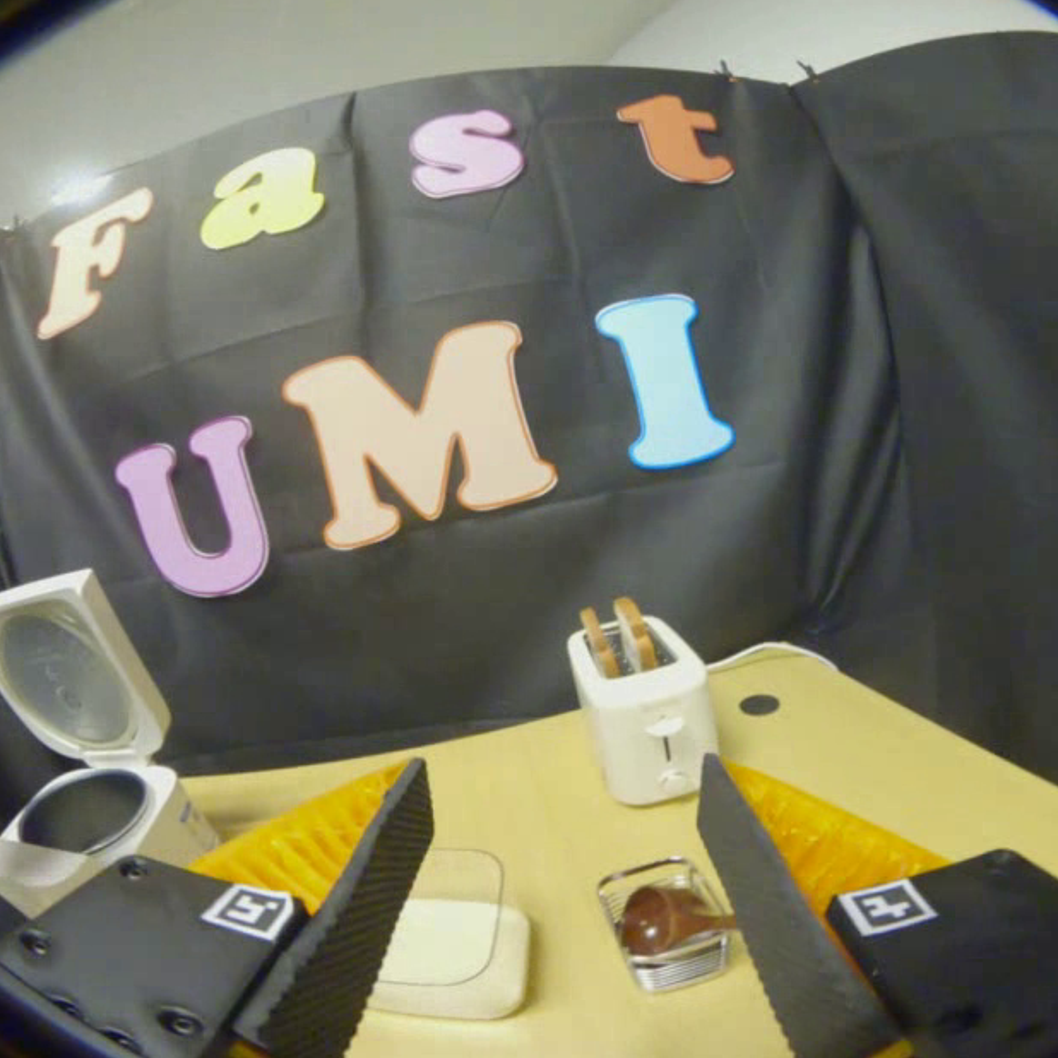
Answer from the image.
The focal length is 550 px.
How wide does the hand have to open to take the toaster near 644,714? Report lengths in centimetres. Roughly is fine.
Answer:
12 cm
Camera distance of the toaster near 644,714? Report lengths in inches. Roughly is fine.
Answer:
20 in
